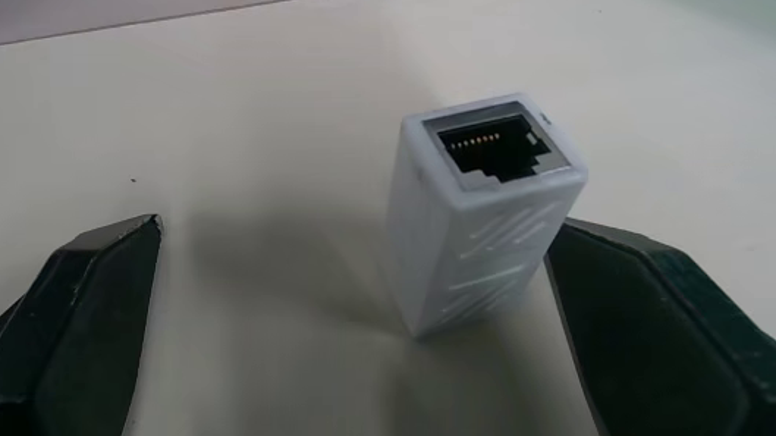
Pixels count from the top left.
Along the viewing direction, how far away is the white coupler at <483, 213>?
approximately 7.5 centimeters
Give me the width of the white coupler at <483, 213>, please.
approximately 3.0 centimeters
